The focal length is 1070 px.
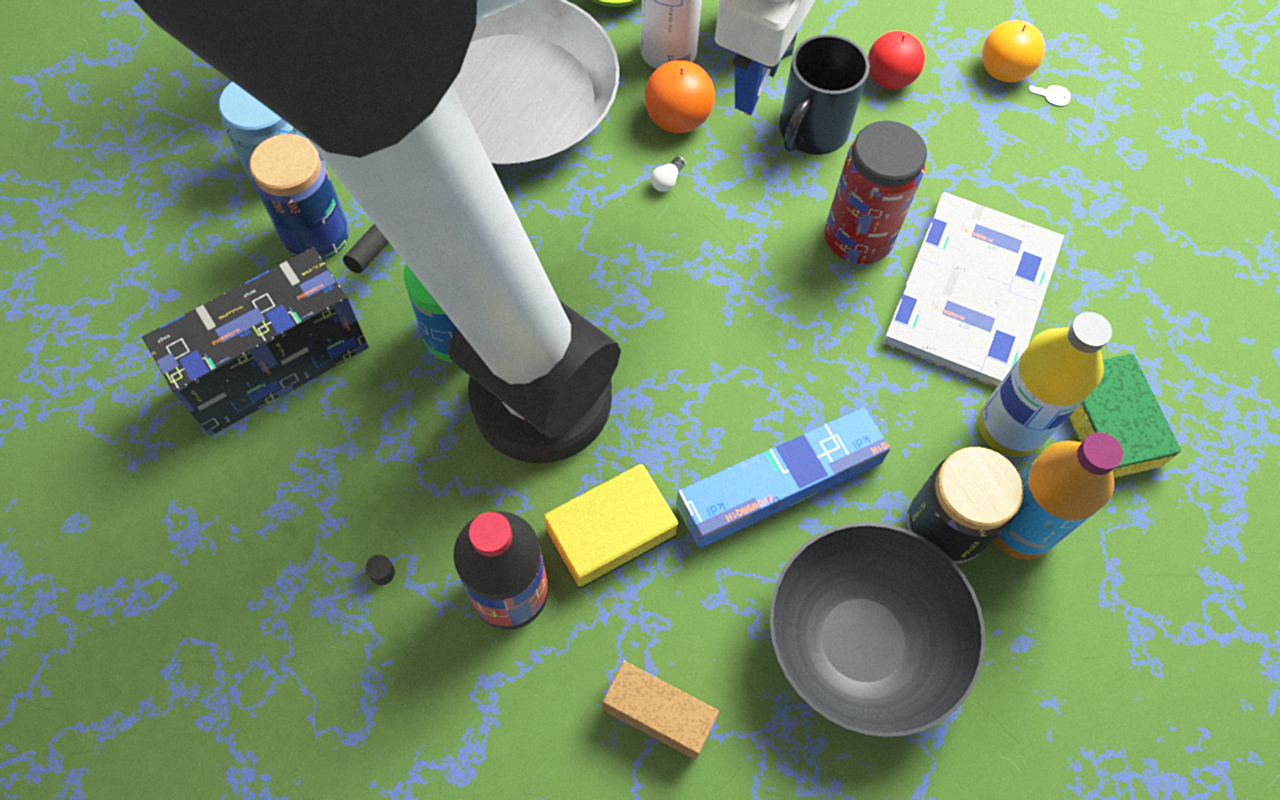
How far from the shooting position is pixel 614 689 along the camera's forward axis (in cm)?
86.1

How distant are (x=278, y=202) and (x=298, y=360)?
14.6 cm

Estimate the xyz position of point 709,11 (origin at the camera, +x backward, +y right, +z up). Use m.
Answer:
(-1.231, 0.080, 0.449)

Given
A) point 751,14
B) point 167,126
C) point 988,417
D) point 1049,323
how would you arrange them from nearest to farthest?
1. point 751,14
2. point 988,417
3. point 1049,323
4. point 167,126

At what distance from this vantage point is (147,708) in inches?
34.79

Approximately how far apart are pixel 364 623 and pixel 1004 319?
66.5 centimetres

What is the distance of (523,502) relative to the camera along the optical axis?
96.9cm

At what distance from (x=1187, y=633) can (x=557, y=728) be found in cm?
55.3

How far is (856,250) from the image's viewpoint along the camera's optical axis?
106.0cm

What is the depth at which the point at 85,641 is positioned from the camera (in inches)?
35.68

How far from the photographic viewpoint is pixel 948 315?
104.4 cm

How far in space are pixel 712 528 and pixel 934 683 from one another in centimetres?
22.3

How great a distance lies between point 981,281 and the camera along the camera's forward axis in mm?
1062

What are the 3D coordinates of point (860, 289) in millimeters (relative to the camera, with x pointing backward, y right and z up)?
(-1074, 222, 111)

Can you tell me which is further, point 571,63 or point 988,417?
point 571,63

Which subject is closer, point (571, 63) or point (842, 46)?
point (842, 46)

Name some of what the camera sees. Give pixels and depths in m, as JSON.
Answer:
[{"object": "bottle", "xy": [502, 569], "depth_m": 0.803}, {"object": "cap", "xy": [380, 569], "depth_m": 0.919}]

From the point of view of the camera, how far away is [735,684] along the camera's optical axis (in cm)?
90.3
